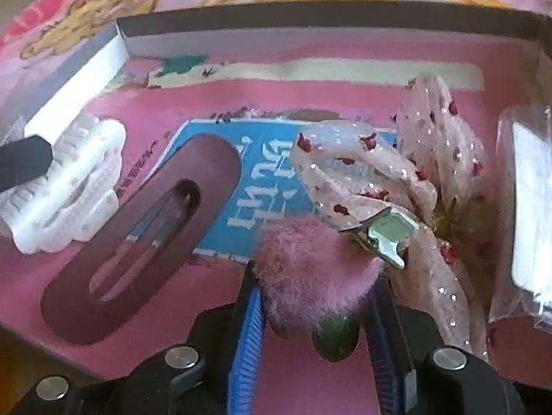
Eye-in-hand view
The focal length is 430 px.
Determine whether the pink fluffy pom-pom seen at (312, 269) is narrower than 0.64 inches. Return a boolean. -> false
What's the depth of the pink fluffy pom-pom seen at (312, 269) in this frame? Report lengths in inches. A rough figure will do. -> That's 4 inches.
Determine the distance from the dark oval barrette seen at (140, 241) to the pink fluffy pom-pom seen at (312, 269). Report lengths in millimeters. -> It's about 87 millimeters.
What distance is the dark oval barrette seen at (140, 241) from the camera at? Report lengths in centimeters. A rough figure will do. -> Its depth is about 16 centimeters.
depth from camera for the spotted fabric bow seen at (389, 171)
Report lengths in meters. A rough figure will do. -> Roughly 0.13 meters from the viewpoint.
